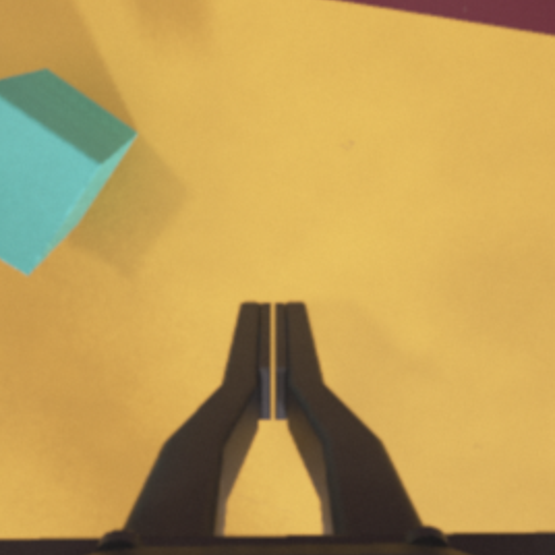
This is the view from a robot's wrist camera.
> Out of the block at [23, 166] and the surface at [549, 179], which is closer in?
The block at [23, 166] sits closer.
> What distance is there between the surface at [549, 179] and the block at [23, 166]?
Just about 14.2 centimeters.
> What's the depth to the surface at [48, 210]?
That's 12.2 centimeters.
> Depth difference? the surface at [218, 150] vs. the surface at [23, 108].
Approximately 3.8 centimeters.
